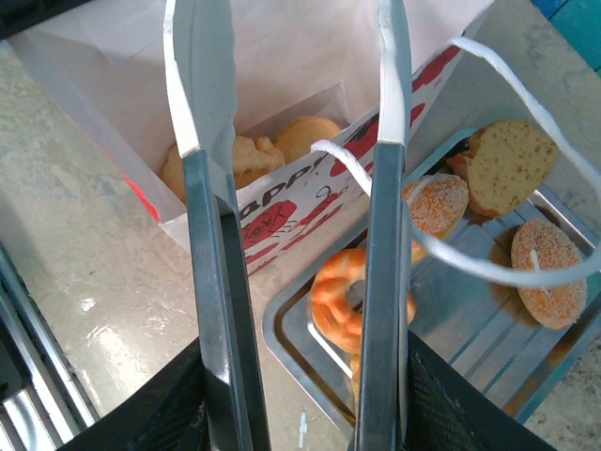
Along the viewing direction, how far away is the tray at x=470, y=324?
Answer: 39.1 centimetres
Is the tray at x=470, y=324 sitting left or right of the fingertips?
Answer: right
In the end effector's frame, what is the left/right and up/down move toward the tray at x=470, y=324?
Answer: 17.6 centimetres to the right and 20.4 centimetres down
